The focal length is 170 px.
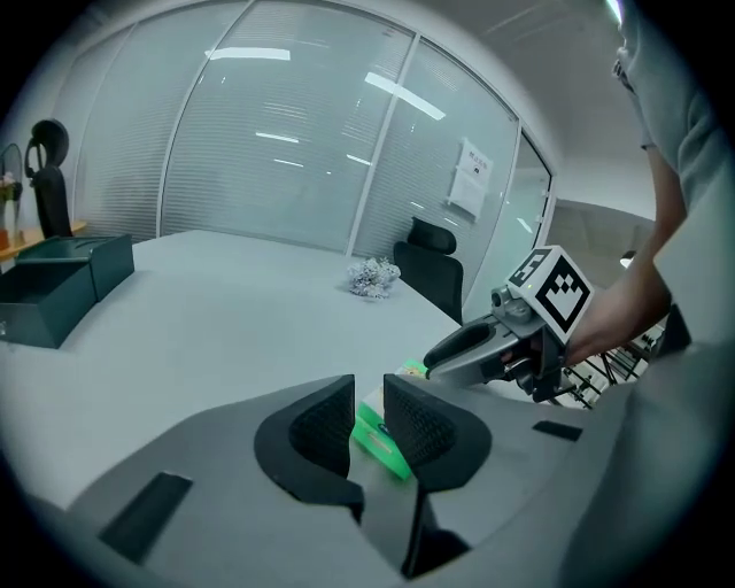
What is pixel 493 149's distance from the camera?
0.968 meters

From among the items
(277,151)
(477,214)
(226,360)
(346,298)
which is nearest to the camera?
(226,360)

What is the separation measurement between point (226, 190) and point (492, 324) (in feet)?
3.753

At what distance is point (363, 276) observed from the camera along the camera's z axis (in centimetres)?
42.0

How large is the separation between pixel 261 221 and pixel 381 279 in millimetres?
768

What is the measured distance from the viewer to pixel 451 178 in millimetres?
991

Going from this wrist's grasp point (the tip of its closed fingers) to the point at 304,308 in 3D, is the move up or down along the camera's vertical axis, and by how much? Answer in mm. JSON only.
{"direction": "up", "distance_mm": 25}

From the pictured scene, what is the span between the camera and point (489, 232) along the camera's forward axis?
1266 millimetres

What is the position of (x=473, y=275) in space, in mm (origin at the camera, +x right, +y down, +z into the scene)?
(939, -160, 1389)

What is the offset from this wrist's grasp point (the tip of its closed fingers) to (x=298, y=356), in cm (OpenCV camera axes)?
(-9.4, 2.6, 9.2)

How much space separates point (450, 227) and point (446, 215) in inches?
4.01

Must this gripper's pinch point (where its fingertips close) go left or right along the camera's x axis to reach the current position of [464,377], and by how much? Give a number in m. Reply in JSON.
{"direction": "right", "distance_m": 0.089}

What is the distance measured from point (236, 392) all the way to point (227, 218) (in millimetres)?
980

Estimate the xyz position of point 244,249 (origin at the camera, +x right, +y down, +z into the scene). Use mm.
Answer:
(-449, -159, 548)

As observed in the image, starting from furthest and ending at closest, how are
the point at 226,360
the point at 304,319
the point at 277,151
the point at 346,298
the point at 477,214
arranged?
the point at 477,214 > the point at 277,151 > the point at 346,298 > the point at 304,319 > the point at 226,360

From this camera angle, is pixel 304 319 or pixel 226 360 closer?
pixel 226 360

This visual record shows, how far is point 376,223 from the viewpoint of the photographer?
979 millimetres

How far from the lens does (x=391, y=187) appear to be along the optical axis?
0.917 m

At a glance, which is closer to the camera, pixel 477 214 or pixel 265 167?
pixel 265 167

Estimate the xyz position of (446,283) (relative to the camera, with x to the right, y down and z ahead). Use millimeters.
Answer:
(469, -60, 979)

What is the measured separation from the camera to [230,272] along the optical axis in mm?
351

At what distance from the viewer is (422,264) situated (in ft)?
3.069

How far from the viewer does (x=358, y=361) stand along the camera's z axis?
0.738ft

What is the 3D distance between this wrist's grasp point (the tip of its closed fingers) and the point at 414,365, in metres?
0.111

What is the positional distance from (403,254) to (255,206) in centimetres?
81.3

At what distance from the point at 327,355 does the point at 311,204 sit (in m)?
0.860

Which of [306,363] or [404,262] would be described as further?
[404,262]
